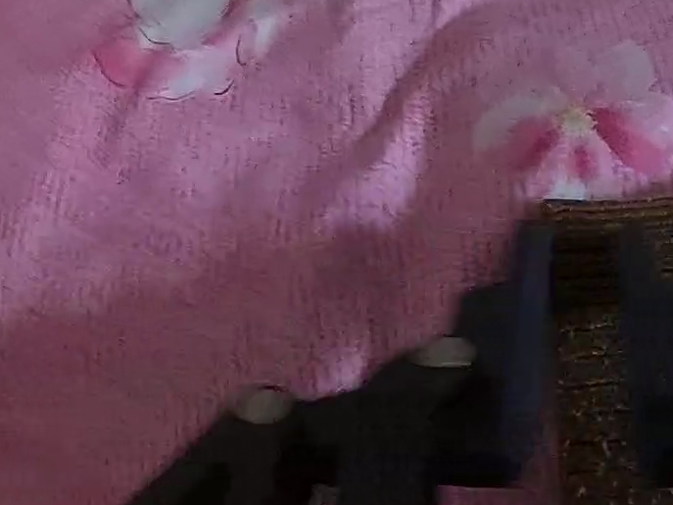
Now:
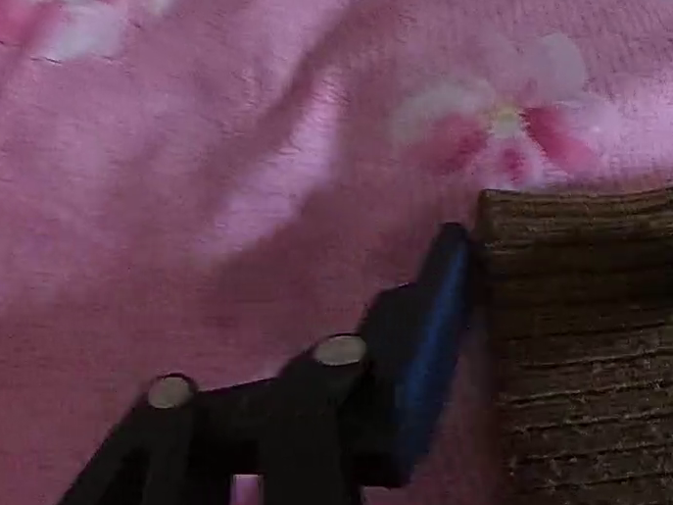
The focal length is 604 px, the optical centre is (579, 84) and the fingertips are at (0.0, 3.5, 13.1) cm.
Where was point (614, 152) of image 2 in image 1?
out of view
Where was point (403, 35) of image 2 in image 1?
[481, 56]
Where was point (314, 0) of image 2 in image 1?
[402, 32]
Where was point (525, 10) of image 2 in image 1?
[596, 23]
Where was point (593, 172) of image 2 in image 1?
[662, 168]
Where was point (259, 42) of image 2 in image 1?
[352, 72]
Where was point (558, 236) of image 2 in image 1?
[614, 239]
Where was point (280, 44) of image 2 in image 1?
[372, 73]
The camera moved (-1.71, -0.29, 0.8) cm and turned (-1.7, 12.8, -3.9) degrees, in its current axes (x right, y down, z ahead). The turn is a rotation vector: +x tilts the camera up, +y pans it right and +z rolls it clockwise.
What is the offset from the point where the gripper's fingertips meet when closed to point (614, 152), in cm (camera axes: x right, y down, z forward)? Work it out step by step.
Same point in image 1: out of view, so can't triangulate
Depth by eye ≈ 14.1 cm
Right of the camera = (x − centre x) × depth / focal length = (614 − 579) × 14.1 / 604 = 0.8 cm
Down from the camera = (y − centre y) × depth / focal length = (152 − 84) × 14.1 / 604 = 1.6 cm
From the fingertips = (right, down, depth) − fingertips = (0.8, 1.6, 14.1) − (0.0, 3.5, 13.1) = (0.8, -1.9, 1.0) cm
Between the fingers? maybe
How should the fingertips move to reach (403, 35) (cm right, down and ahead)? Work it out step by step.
Same point in image 1: (481, 56)
Lens distortion: too large to triangulate
Depth by eye ≈ 14.5 cm
Right of the camera ≈ -4.4 cm
Down from the camera ≈ -1.2 cm
From the fingertips = (right, down, depth) − fingertips = (-4.4, -1.2, 14.5) − (0.0, 3.5, 13.1) = (-4.4, -4.7, 1.4) cm
Between the fingers? no
